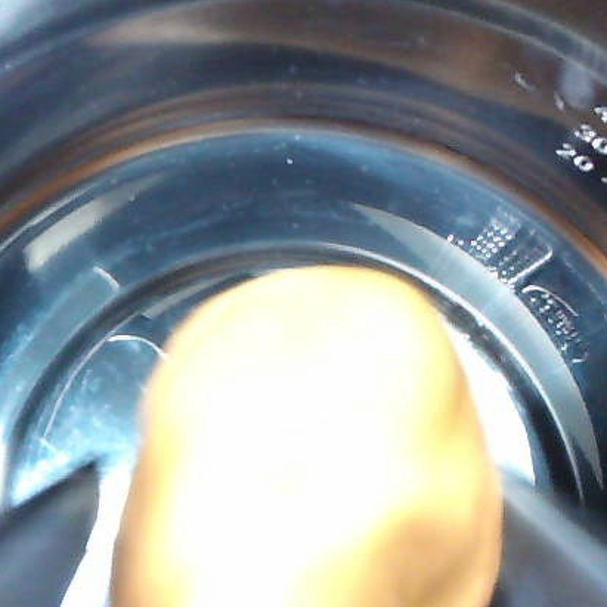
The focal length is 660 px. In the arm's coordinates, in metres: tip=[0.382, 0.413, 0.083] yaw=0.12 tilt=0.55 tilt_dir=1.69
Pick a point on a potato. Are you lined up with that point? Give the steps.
Potato: pixel (304, 496)
Spot straight below the gripper: (293, 467)
Gap right in the picture ≈ 0.001 m
Gap up in the picture ≈ -0.004 m
Picture right, in the arm's axes = (cos(yaw), sin(yaw)) = (cos(0.12), sin(0.12)) = (0.993, 0.120)
Picture up, in the arm's axes = (-sin(yaw), cos(yaw)) = (-0.120, 0.993)
Move = gap right × picture right + gap up × picture up = 0.001 × (0.993, 0.120) + (-0.004) × (-0.120, 0.993) = (0.001, -0.004) m
Goal = tip + move = (0.382, 0.413) + (0.001, -0.004) = (0.383, 0.409) m
Length of the move = √(0.001² + (-0.004)²) = 0.004 m
Lined up (within 0.02 m)? 0.004 < 0.02, so yes
